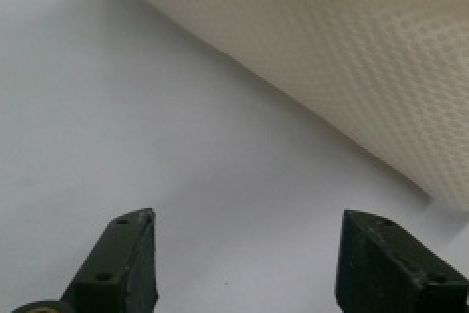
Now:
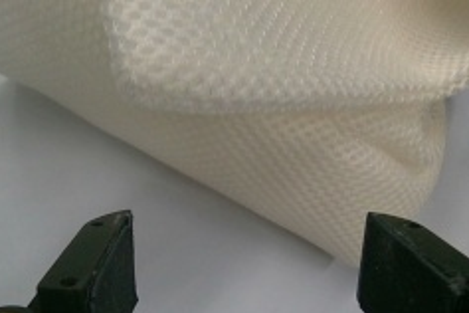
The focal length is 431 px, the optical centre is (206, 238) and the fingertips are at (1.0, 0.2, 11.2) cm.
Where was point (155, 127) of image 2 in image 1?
[263, 28]
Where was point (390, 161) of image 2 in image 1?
out of view
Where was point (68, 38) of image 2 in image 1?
out of view
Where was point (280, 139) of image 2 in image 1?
[407, 41]
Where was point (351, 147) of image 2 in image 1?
out of view
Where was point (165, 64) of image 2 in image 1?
out of view
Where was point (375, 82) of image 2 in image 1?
out of view
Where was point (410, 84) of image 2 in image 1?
out of view
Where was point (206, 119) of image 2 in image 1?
[327, 11]
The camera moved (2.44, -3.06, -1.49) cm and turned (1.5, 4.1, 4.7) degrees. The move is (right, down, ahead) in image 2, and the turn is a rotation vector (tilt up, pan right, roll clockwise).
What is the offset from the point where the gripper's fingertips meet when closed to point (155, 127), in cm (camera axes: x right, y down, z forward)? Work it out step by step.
Match in image 1: (263, 28)
Lens distortion: small
Corrected for the turn = (263, 28) rotated by (-1.5, -4.1, -4.7) degrees = (215, 40)
Parallax in y = 40 - 127 = -87 px
Pixels from centre = 40 - 238 = -198 px
Depth = (focal length * move down - pixels from centre * move ahead) / parallax = (431 * (-3.06) - (-198) * (-1.49)) / (-87) = (-1318.86 - 295.02) / (-87) = -1613.88 / (-87) = 18.6 cm
Right of the camera = (x - centre x) * depth / focal length = (155 - 206) * 18.6 / 431 = -2.2 cm
Down from the camera = (y - centre y) * depth / focal length = (127 - 238) * 18.6 / 431 = -4.8 cm
From the fingertips = (right, down, depth) - fingertips = (-2.2, -4.8, 18.6) - (1.0, 0.2, 11.2) = (-3.2, -5.0, 7.4) cm
Would the fingertips close on that exact spot? no
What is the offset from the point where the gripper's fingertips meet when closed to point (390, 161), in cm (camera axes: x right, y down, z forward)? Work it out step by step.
Match in image 1: out of view, so can't triangulate
Depth by eye ~ 18.4 cm
Right of the camera = (x - centre x) * depth / focal length = (390 - 206) * 18.4 / 431 = 7.9 cm
Down from the camera = (y - centre y) * depth / focal length = (161 - 238) * 18.4 / 431 = -3.3 cm
From the fingertips = (right, down, depth) - fingertips = (7.9, -3.3, 18.4) - (1.0, 0.2, 11.2) = (6.9, -3.5, 7.2) cm
Would the fingertips close on that exact spot? no
